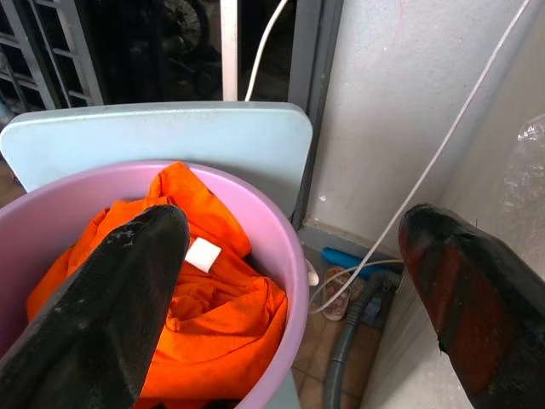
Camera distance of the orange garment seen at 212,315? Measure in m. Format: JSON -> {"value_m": 0.296}
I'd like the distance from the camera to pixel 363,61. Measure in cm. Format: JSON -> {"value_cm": 76.2}
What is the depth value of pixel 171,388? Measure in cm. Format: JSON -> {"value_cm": 28.0}
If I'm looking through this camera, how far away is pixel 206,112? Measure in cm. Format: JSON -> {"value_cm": 43.0}
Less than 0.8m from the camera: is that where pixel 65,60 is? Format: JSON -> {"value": false}
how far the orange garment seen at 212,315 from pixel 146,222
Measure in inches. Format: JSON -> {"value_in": 9.2}
